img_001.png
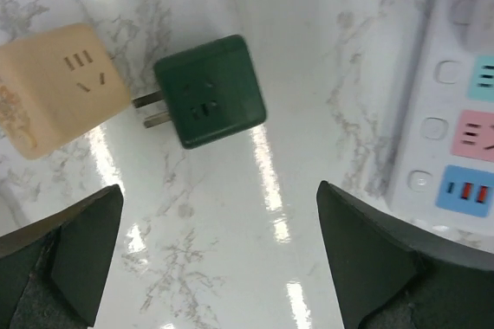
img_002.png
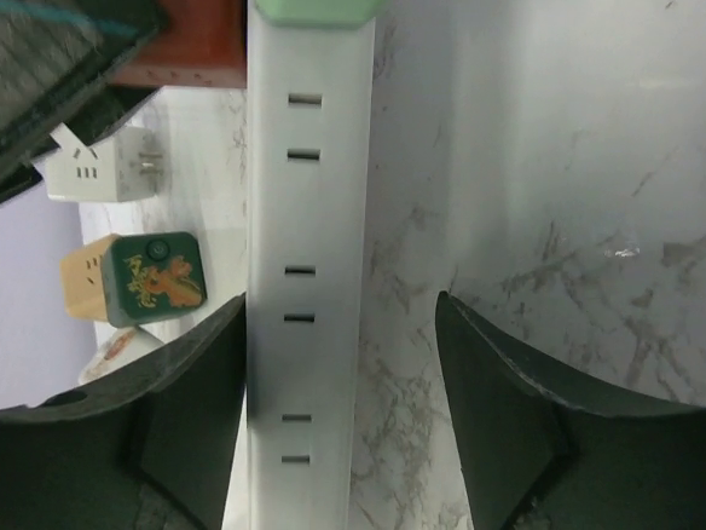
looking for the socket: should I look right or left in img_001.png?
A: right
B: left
A
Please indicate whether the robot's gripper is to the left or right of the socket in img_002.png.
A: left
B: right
B
